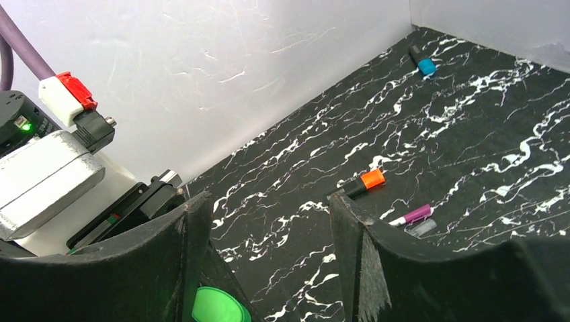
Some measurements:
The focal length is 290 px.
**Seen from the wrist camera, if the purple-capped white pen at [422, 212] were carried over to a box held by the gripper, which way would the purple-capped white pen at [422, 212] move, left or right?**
Left.

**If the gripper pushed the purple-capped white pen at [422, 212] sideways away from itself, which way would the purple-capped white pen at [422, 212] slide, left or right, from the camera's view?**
Right.

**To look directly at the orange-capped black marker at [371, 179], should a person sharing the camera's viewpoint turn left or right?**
Right.

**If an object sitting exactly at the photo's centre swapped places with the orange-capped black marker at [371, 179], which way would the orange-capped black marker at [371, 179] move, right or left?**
Left.

